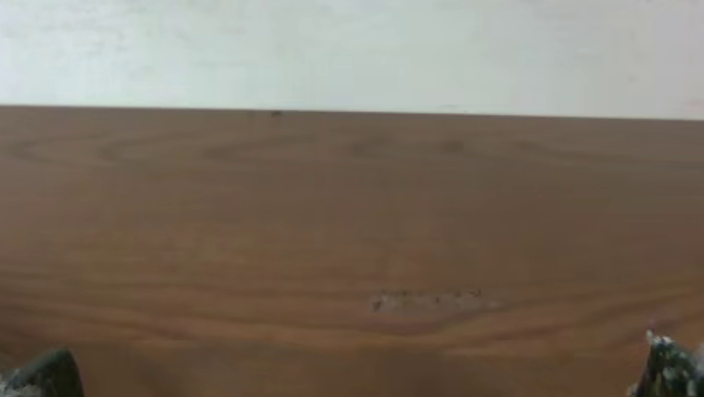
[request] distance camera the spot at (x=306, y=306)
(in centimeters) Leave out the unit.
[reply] 35.7
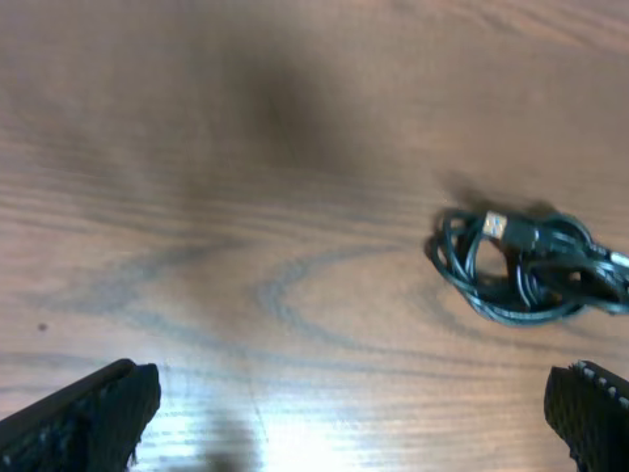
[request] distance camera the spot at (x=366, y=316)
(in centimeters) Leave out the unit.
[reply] 28.9
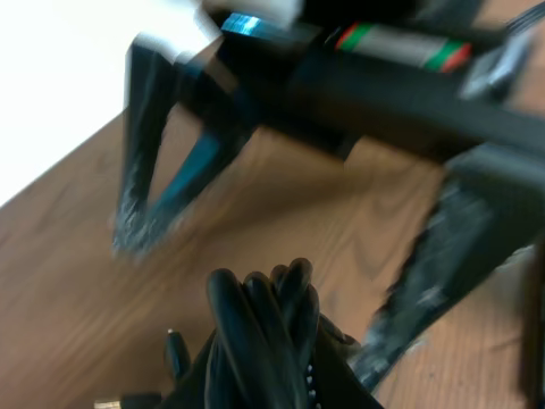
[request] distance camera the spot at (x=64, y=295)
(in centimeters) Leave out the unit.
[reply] 46.0
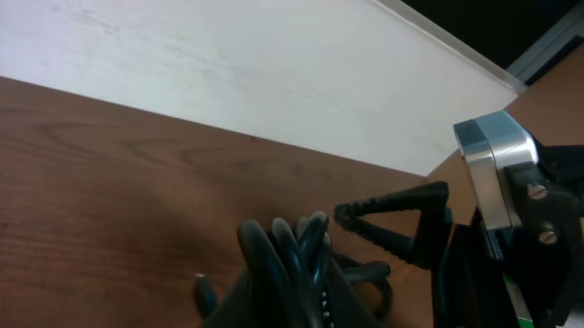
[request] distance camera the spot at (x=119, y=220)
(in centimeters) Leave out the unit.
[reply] 40.4
